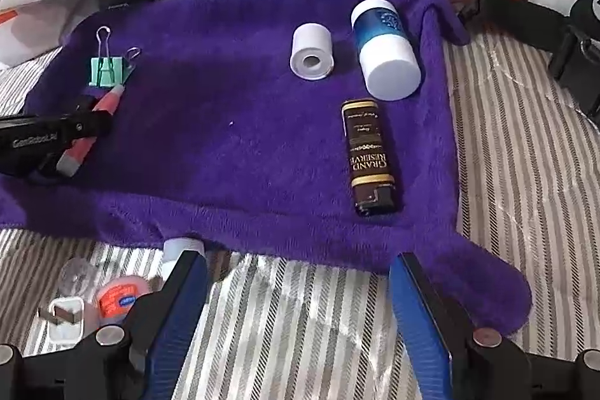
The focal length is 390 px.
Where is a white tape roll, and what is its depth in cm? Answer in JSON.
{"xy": [310, 50], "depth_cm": 25.6}
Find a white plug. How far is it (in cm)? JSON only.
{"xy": [64, 315], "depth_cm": 16.6}
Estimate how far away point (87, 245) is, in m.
0.23
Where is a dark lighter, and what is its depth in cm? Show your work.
Pixel: (371, 160)
Opposite edges: (348, 160), (389, 154)
Apparent size = √((389 - 348)² + (160 - 154)²) = 41 px
Physical size ≈ 2.3 cm
Distance from the camera = focal length × physical size / apparent size = 390 × 2.3 / 41 = 21.9 cm
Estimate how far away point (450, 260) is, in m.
0.15
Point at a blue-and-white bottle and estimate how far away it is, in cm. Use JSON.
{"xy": [384, 48], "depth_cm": 23.3}
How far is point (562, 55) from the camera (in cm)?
23.0
